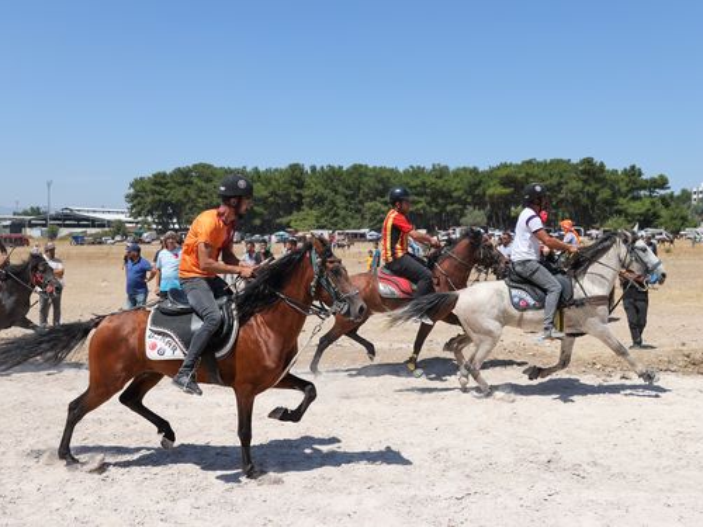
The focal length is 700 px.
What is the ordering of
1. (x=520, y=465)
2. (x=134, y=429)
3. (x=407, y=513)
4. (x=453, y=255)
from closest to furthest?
(x=407, y=513) < (x=520, y=465) < (x=134, y=429) < (x=453, y=255)

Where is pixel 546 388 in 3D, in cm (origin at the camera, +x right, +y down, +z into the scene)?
(279, 180, 1029)

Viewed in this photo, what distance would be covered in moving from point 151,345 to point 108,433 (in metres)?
1.95

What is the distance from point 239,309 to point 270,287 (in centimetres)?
37

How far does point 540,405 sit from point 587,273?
7.35ft

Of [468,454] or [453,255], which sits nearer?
[468,454]

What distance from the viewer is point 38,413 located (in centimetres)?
874

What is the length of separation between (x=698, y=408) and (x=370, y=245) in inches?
2543

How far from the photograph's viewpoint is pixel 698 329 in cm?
1605

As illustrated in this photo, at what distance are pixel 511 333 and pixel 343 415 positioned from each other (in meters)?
8.29

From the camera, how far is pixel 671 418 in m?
8.51

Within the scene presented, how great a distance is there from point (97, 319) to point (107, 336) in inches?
15.1

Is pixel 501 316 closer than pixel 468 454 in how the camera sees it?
No

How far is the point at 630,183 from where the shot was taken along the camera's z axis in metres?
80.9

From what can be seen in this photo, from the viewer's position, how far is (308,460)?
7.06 metres

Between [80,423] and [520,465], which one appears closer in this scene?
[520,465]

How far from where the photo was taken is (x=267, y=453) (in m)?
7.29

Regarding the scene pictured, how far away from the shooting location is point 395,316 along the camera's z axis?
10.1 metres

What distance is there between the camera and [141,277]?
14225mm

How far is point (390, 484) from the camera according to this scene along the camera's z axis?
20.8 ft

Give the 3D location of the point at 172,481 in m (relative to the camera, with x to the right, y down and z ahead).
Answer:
(-1.65, 2.01, 6.42)

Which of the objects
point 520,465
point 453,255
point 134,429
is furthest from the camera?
point 453,255

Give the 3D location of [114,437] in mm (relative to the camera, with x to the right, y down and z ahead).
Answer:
(-2668, 1965, 7804)
